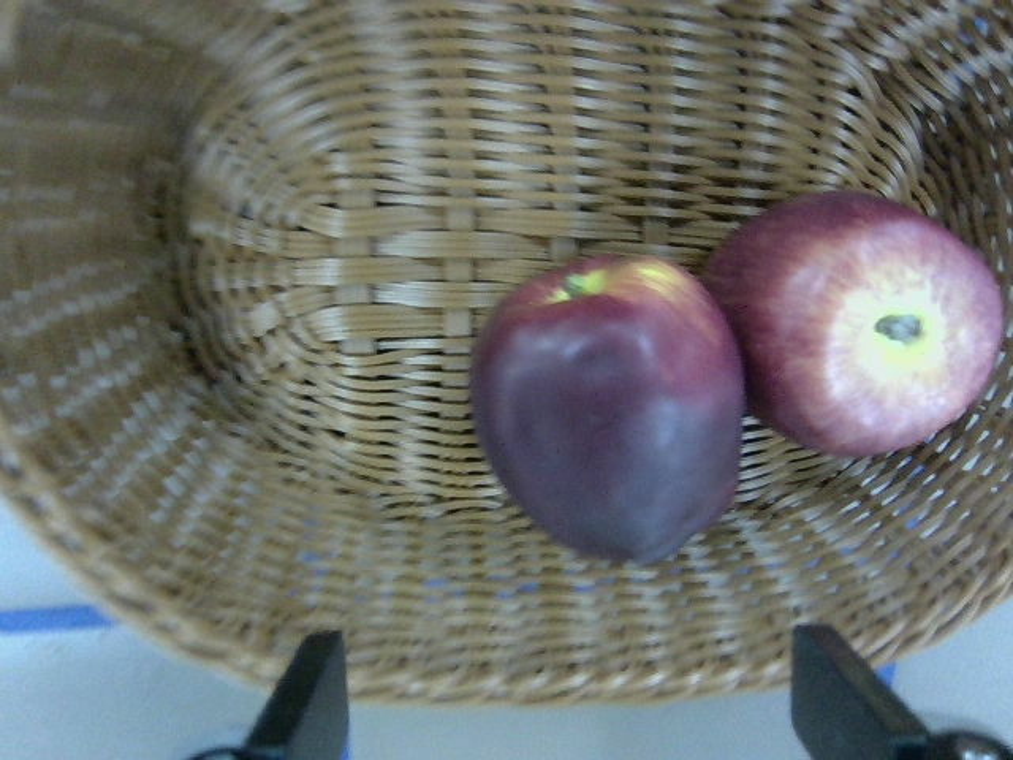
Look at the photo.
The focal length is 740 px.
Is the red apple at (x=863, y=312)'s pixel column index in the image higher than the dark maroon apple at (x=610, y=396)'s?
Yes.
To put a marker next to the red apple at (x=863, y=312) on the side nearest the dark maroon apple at (x=610, y=396), should it go on the right or left of the red apple at (x=863, y=312) in the photo?
Left.
